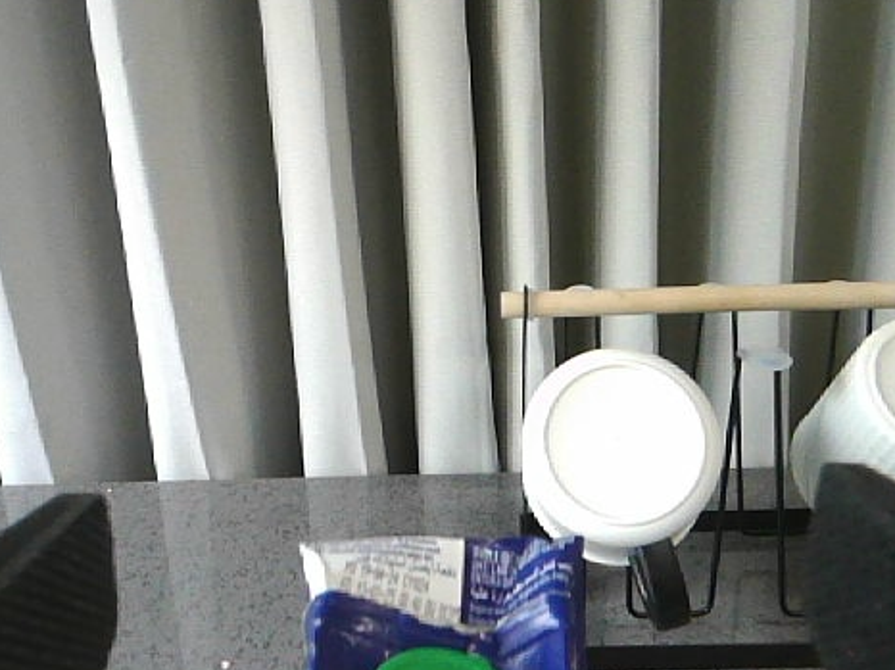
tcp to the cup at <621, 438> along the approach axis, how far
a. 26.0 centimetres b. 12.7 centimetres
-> a
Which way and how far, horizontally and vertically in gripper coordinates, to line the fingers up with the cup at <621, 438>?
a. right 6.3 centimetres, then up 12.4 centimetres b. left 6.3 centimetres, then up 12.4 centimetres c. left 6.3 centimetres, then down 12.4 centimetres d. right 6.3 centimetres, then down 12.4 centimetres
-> d
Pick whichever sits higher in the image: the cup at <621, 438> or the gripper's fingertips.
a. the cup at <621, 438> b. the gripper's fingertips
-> a
